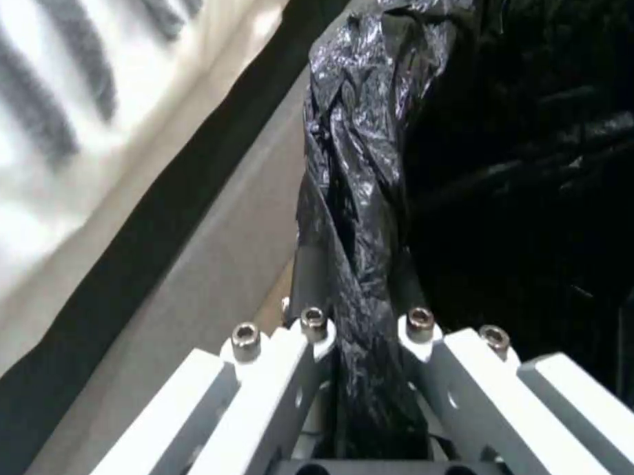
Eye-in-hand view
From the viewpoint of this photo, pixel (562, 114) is 0.16 m away.
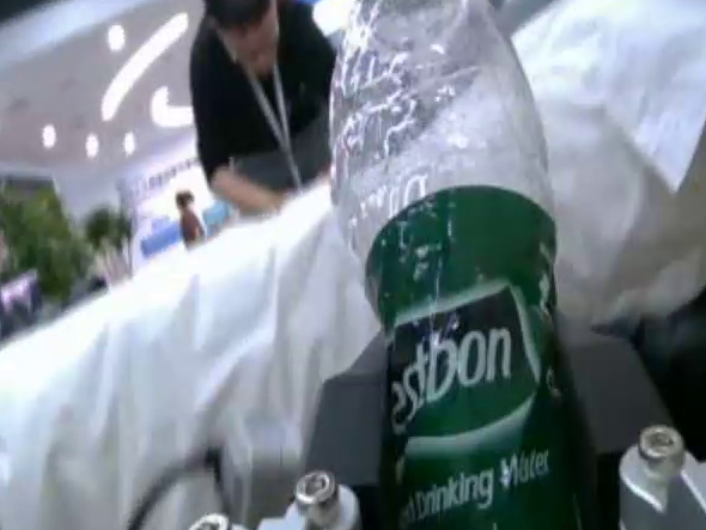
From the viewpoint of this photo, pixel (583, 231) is 0.60 m away.
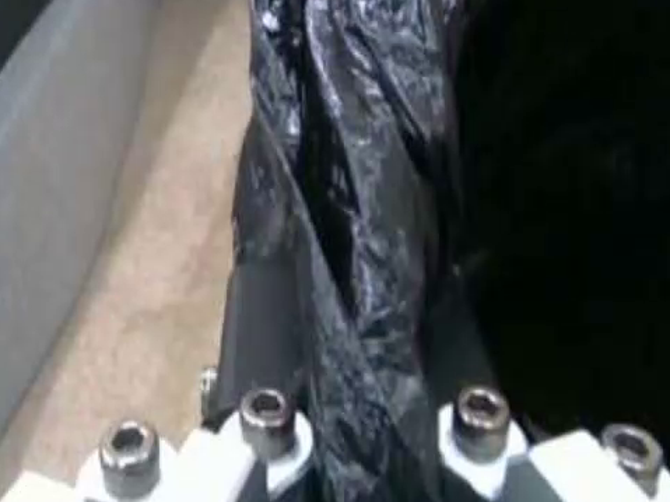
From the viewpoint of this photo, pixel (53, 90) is 0.65 m away.
